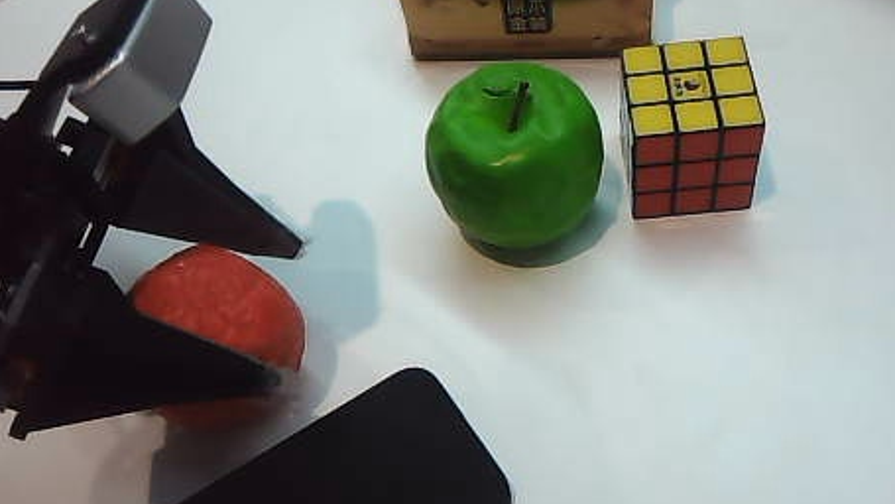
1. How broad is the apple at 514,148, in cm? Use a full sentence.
A grasp on the apple at 514,148 requires a jaw opening of about 7.6 cm.
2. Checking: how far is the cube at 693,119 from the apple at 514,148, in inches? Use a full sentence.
The vector from the cube at 693,119 to the apple at 514,148 has a length of 3.2 in.
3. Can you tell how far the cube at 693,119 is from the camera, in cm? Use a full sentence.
From the viewpoint of this photo, the cube at 693,119 is 38.8 cm away.
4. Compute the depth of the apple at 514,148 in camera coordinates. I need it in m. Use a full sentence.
The apple at 514,148 appears at a camera distance of 0.373 m.
